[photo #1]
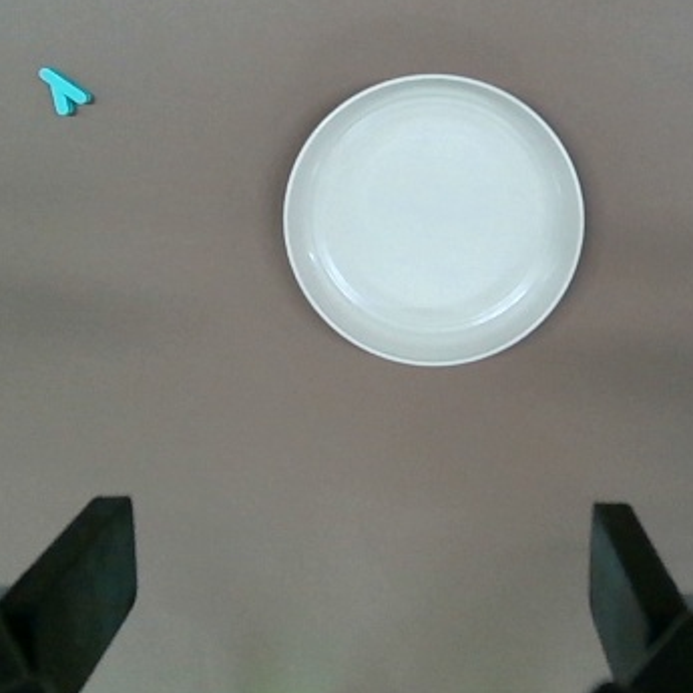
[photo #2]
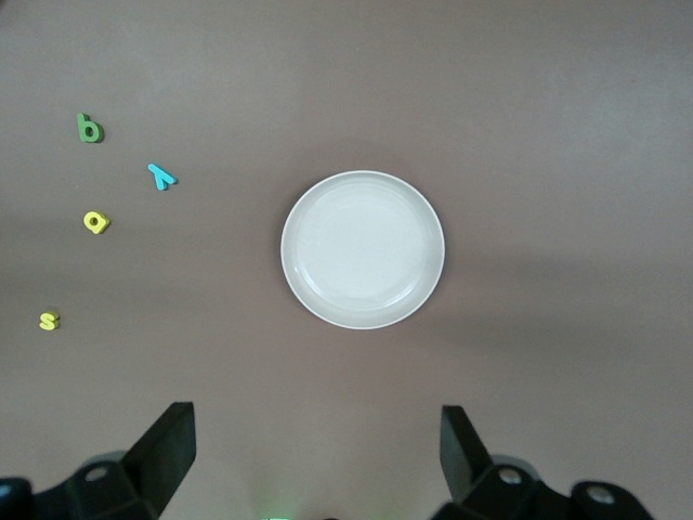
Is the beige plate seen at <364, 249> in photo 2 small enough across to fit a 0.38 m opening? Yep
